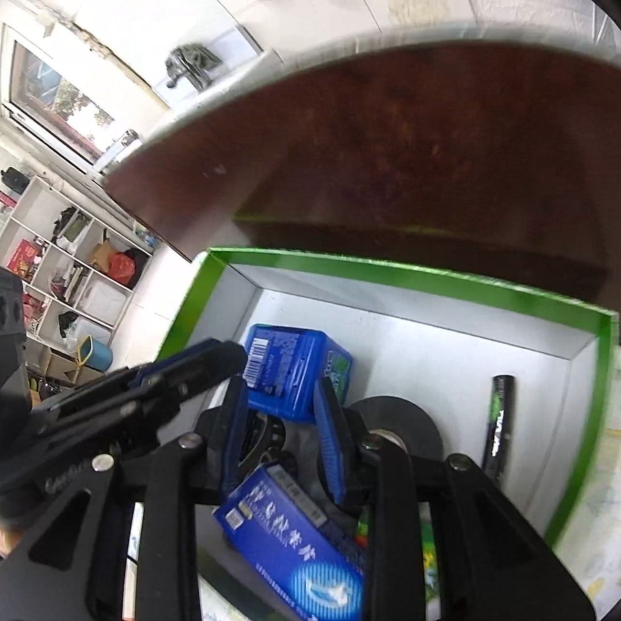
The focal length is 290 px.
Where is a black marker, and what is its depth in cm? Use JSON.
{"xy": [501, 401], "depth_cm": 12.3}
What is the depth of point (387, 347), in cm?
19.1
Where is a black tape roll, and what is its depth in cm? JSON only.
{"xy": [388, 414], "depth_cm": 15.4}
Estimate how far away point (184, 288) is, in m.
1.634
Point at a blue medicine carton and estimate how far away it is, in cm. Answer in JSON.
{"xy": [286, 358], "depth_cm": 16.7}
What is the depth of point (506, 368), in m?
0.139
